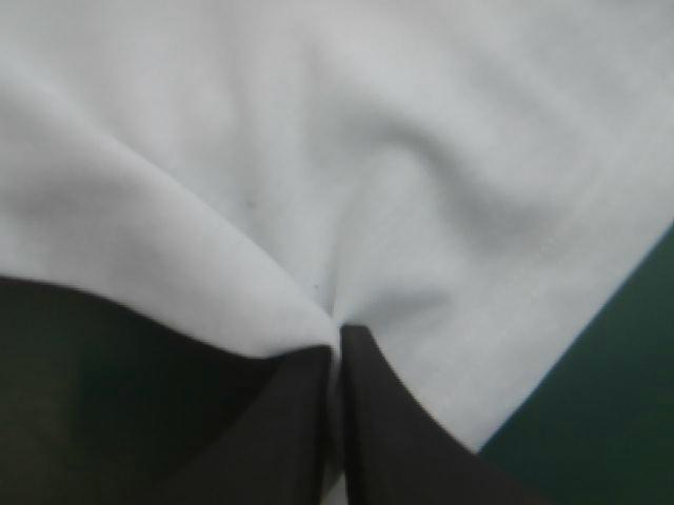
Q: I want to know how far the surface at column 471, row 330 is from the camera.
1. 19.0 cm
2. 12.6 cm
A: 2
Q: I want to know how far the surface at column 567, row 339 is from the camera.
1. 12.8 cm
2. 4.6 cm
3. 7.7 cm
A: 1
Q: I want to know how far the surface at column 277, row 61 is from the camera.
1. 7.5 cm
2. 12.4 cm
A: 2
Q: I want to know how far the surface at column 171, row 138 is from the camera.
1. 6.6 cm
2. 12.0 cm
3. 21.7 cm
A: 2
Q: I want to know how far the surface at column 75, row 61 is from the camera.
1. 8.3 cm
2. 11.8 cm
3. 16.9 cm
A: 2
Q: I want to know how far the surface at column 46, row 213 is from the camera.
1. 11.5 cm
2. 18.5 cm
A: 1
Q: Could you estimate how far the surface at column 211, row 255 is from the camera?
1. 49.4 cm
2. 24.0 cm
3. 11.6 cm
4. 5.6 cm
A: 3
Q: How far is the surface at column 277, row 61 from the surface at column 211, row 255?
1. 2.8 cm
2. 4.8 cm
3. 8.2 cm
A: 2
